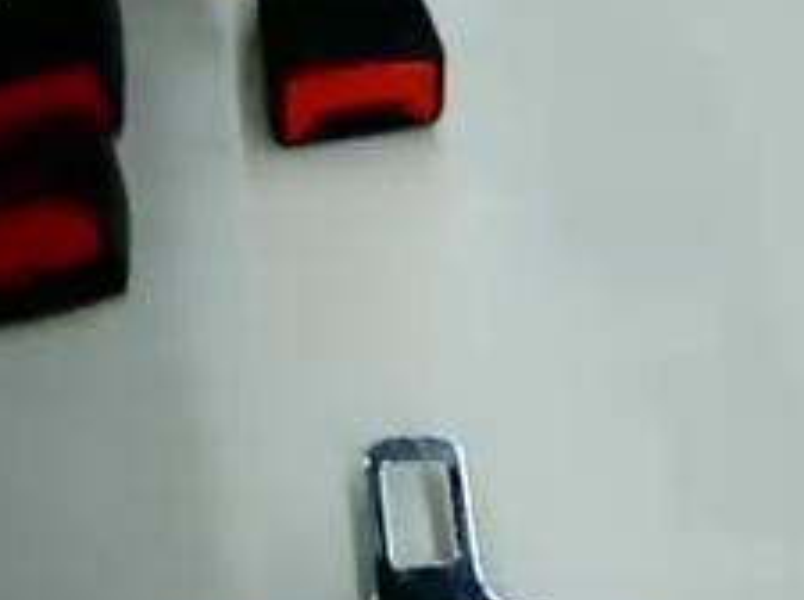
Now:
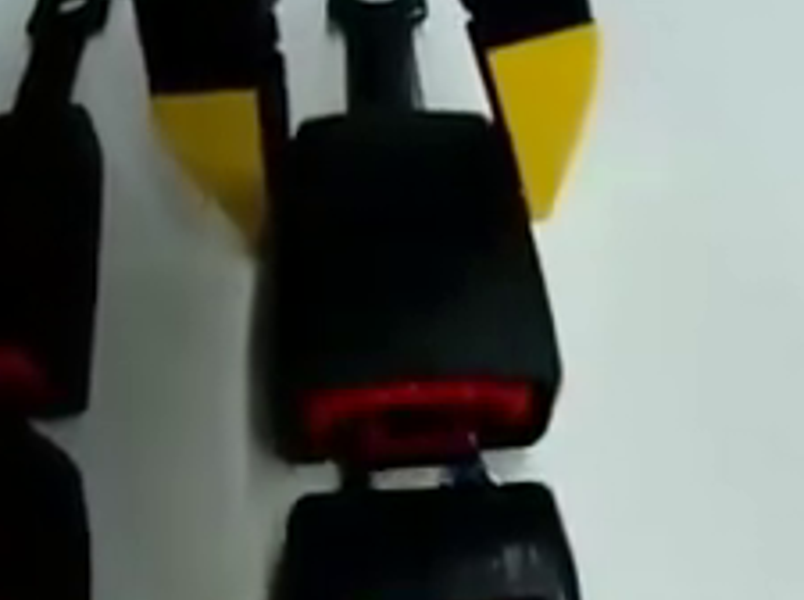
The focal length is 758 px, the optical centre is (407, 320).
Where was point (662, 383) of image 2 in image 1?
[529, 97]
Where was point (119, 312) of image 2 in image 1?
[141, 85]
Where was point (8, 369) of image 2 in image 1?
[76, 94]
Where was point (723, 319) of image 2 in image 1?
[571, 62]
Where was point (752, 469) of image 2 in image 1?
[602, 146]
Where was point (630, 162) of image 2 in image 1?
out of view
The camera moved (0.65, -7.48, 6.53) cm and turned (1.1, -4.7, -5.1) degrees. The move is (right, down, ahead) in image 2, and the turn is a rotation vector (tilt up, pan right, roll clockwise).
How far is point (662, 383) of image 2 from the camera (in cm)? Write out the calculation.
Same point in image 1: (529, 97)
Lens distortion: too large to triangulate
Estimated depth ≈ 15.9 cm
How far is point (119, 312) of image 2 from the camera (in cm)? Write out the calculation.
Same point in image 1: (141, 85)
Lens distortion: too large to triangulate
Estimated depth ≈ 16.4 cm
